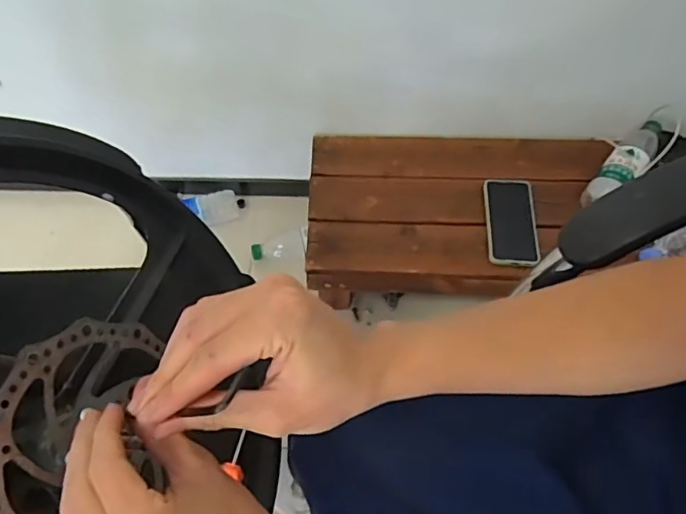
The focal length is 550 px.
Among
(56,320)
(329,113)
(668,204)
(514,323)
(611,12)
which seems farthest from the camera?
(329,113)

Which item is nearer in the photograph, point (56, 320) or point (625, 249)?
point (625, 249)

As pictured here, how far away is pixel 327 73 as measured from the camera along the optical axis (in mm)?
1008

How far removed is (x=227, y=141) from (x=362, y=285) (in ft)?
1.407

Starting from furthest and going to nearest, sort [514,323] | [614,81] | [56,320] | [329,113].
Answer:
1. [329,113]
2. [614,81]
3. [56,320]
4. [514,323]

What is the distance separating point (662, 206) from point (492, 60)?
63.3cm

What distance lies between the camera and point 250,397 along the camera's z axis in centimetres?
27.1

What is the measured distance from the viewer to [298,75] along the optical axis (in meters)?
1.013

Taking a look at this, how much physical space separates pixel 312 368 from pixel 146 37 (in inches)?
33.32

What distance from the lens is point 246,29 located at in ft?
3.042

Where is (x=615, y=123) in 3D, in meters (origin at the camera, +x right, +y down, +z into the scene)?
(0.484, -0.239, 1.013)

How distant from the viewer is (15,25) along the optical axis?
0.861 metres

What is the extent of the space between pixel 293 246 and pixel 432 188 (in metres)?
0.297

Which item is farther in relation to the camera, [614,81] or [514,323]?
[614,81]

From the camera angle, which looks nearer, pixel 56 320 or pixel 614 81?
pixel 56 320

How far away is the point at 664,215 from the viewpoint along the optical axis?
391 mm

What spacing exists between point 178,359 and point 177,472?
61 millimetres

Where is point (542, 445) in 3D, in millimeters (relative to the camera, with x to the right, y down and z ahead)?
(138, 131, 391)

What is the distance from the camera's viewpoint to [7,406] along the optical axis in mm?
289

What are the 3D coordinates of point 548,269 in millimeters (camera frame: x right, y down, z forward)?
(165, 10, 455)

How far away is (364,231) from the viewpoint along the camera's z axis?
3.082 ft

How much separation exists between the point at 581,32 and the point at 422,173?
324 millimetres

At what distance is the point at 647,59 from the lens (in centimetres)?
90.2
